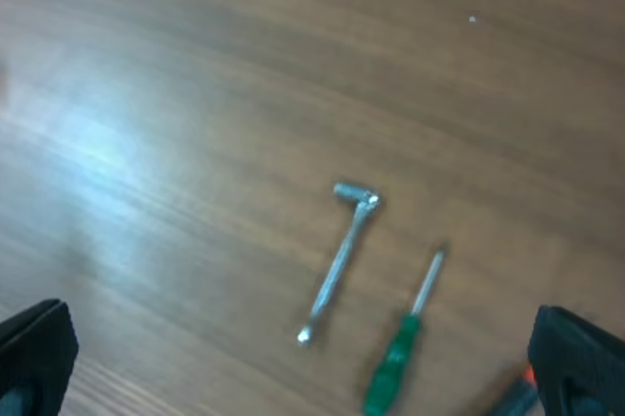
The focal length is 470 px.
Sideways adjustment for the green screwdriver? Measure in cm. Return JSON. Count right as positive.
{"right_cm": 5.6}
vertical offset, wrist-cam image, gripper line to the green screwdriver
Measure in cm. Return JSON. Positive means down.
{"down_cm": 18.9}
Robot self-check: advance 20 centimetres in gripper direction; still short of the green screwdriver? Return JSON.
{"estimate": false}
